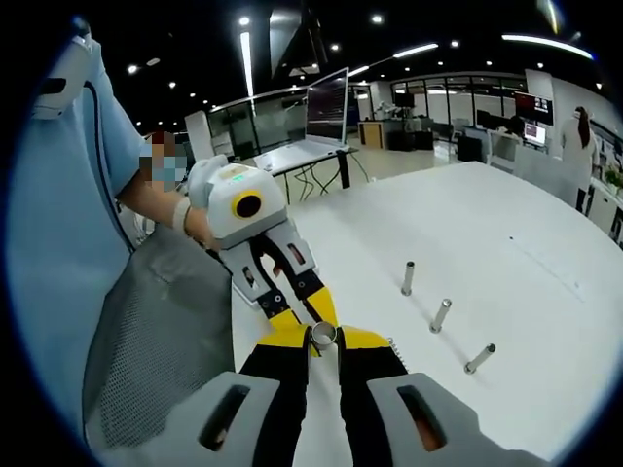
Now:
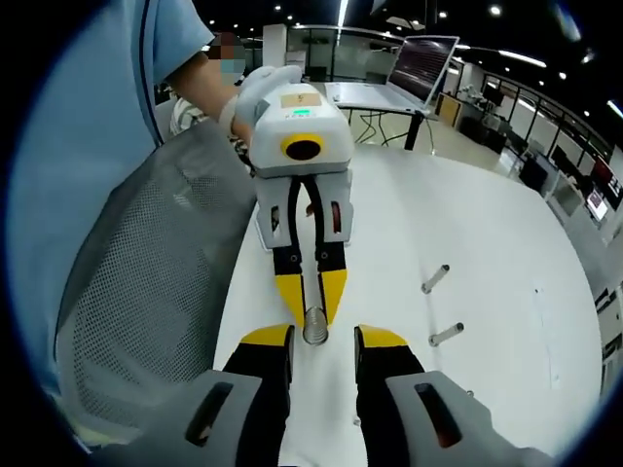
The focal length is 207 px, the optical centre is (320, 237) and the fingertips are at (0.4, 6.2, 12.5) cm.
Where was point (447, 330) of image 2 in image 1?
[438, 312]
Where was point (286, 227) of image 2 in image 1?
[261, 278]
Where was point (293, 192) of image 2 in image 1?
[254, 252]
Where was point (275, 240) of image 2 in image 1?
[256, 292]
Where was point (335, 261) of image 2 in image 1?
[312, 284]
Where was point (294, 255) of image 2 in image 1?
[277, 295]
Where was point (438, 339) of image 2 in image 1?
[437, 324]
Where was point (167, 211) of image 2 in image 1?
[158, 312]
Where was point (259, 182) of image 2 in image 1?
[224, 253]
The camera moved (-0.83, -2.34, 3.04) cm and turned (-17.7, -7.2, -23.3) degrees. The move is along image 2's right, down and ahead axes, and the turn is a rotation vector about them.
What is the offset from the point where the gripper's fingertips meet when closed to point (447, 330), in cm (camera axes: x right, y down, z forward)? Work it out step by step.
In image 1: (438, 312)
Lens distortion: significant, but it mostly cancels in the depth
Corrected for the turn = (438, 312) rotated by (17.7, 7.2, 23.3) degrees = (434, 293)
Parallax in y = 293 - 330 = -37 px
Pixels from centre = 293 - 237 = 56 px
Depth = (focal length * move down - pixels from centre * move ahead) / parallax = (207 * (-2.34) - 56 * 3.04) / (-37) = (-484.38 - 170.24) / (-37) = -654.62 / (-37) = 17.7 cm
Right of the camera ≈ 13.8 cm
Down from the camera ≈ 10.0 cm
From the fingertips = (right, down, depth) - fingertips = (13.8, 10.0, 17.7) - (0.4, 6.2, 12.5) = (13.4, 3.8, 5.2) cm
Between the fingers? no
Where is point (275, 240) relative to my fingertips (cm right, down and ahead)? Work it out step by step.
In image 1: (256, 292)
Lens distortion: too large to triangulate
Estimated depth ≈ 15.7 cm
Right of the camera = (x - centre x) * depth / focal length = (275 - 320) * 15.7 / 207 = -3.4 cm
Down from the camera = (y - centre y) * depth / focal length = (240 - 237) * 15.7 / 207 = 0.2 cm
From the fingertips = (right, down, depth) - fingertips = (-3.4, 0.2, 15.7) - (0.4, 6.2, 12.5) = (-3.8, -6.0, 3.2) cm
Between the fingers? no
